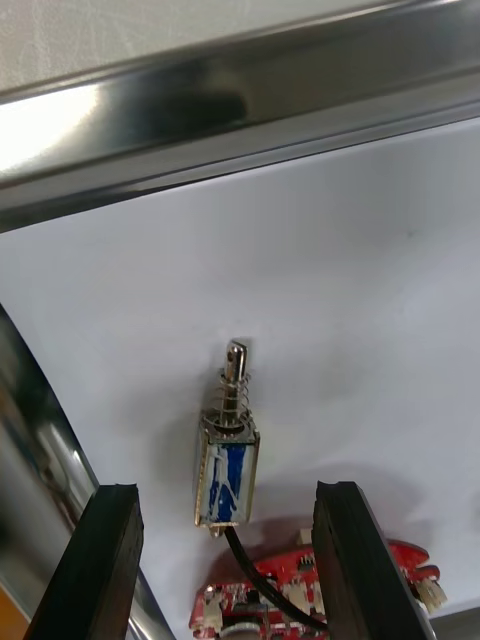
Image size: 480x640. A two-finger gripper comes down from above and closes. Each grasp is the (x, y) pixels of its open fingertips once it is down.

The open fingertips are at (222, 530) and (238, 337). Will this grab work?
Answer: No

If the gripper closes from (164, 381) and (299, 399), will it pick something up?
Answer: No

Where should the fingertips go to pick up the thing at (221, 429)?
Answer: [[158, 441], [289, 444]]

